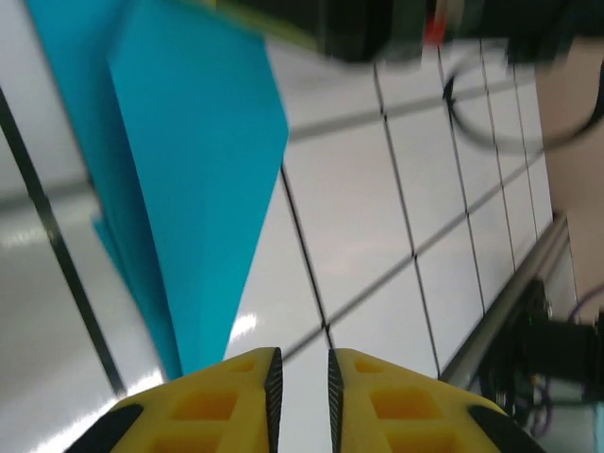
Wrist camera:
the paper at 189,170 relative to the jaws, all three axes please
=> 4.6 cm to the left, 2.7 cm up and 7.3 cm forward
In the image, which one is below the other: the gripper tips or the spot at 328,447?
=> the spot at 328,447
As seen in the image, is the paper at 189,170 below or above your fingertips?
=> above
